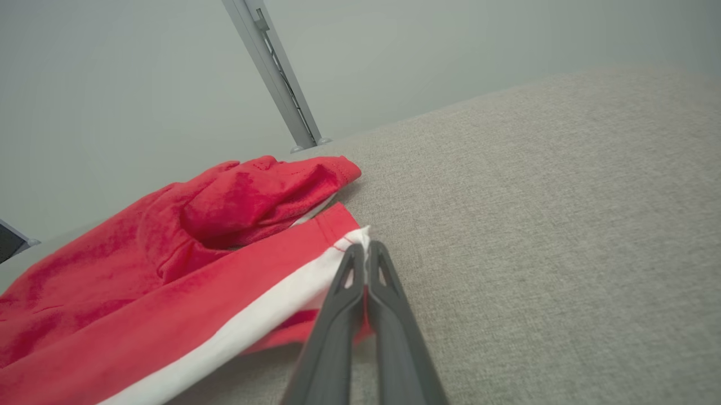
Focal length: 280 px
Comparing how far the spot at pixel column 498, row 45 and the spot at pixel column 111, row 229 are from the camera, the nearer is the spot at pixel column 111, row 229.
The real-world distance between the spot at pixel column 123, row 18 and the spot at pixel column 662, row 334 is approximately 78 cm.
Comparing the spot at pixel column 317, row 205 with the spot at pixel column 662, row 334, the object at greater depth is the spot at pixel column 317, row 205.
The spot at pixel column 292, row 180 lies at roughly 19 cm from the camera.
The spot at pixel column 123, row 18 sits 47 cm from the camera.
